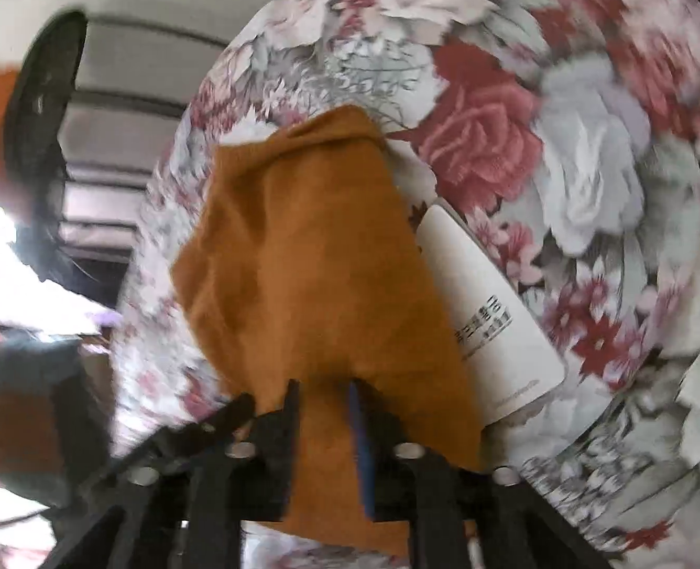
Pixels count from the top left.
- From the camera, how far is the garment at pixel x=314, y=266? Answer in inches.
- 4.9 in or so.
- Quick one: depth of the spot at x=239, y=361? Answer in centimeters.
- Around 17.2 cm.
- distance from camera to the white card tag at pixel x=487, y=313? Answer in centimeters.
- 11.6 cm or so.
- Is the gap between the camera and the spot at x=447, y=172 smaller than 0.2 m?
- yes
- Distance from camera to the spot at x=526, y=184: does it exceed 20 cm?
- no
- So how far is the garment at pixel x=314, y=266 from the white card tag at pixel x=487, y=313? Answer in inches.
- That's roughly 2.8 in.
